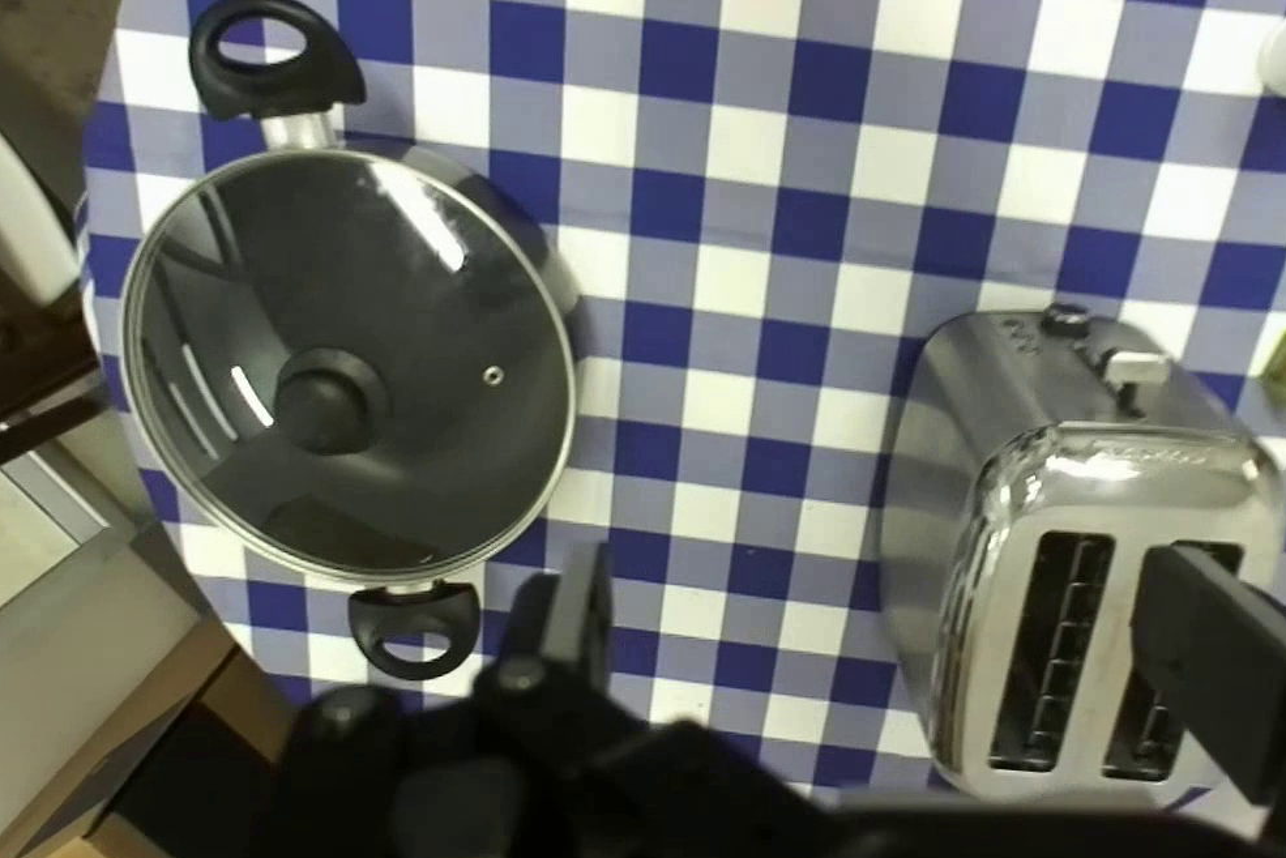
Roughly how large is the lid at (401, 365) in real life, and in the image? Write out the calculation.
Actual span ≈ 24.2 cm
Edge pixels: (125, 365), (569, 365)
Apparent span = 569 - 125 = 444 px
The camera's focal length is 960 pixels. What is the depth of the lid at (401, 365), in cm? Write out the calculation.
Depth = focal length × actual span / apparent span = 960 × 24.2 / 444 = 52.3 cm
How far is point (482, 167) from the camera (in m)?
0.566
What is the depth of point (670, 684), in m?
0.700
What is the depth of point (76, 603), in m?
1.297
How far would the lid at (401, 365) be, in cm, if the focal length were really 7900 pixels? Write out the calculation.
Depth = focal length × actual span / apparent span = 7900 × 24.2 / 444 = 430.6 cm
